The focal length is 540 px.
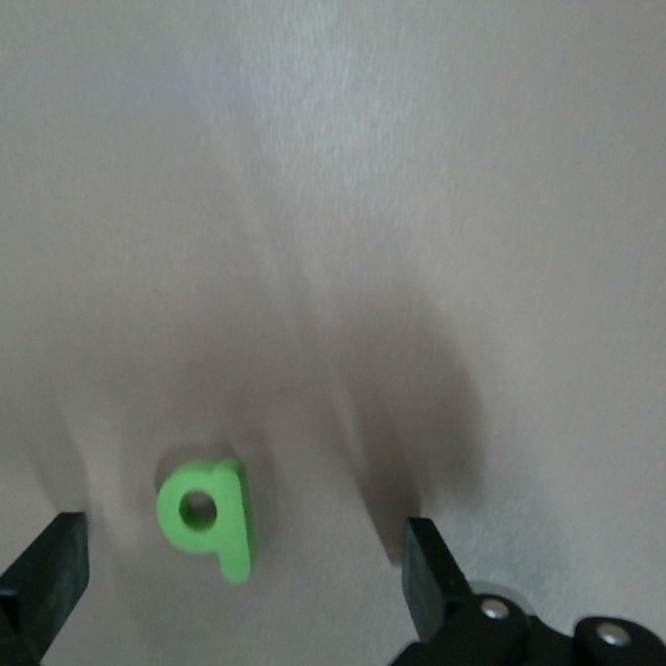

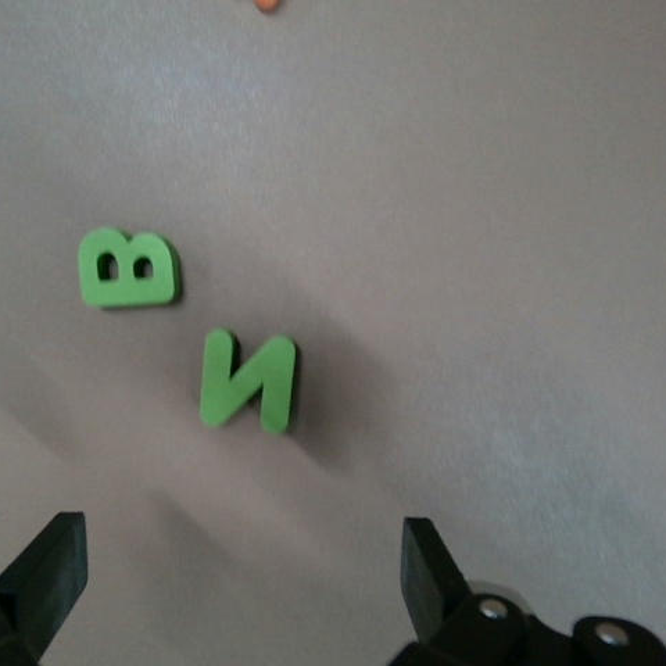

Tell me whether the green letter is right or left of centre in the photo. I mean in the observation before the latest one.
left

